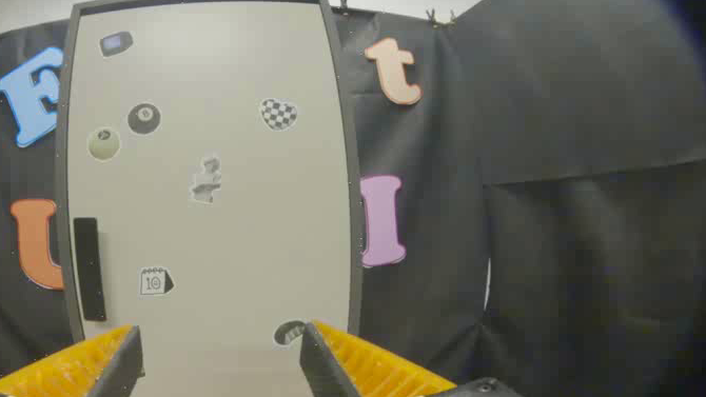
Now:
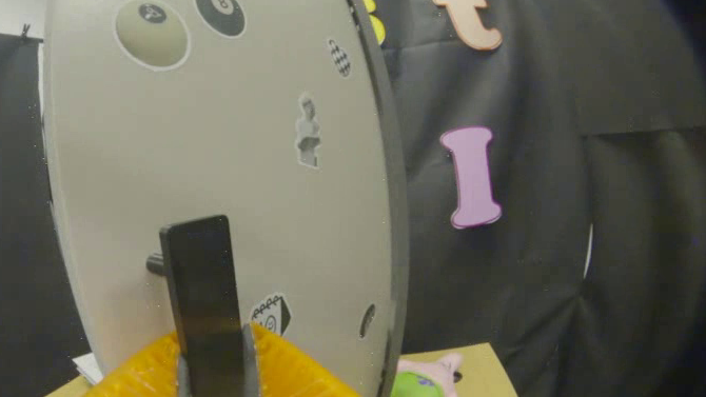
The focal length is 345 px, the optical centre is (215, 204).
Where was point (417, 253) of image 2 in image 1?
hidden
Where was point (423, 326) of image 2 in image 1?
hidden
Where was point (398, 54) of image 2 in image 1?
hidden
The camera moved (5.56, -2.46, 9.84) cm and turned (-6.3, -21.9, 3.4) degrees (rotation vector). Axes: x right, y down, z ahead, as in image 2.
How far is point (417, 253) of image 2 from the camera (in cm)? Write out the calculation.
In image 1: hidden, so can't triangulate
Depth by eye ~ 84.6 cm
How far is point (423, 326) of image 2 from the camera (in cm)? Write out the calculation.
In image 1: hidden, so can't triangulate
Depth by eye ~ 85.5 cm
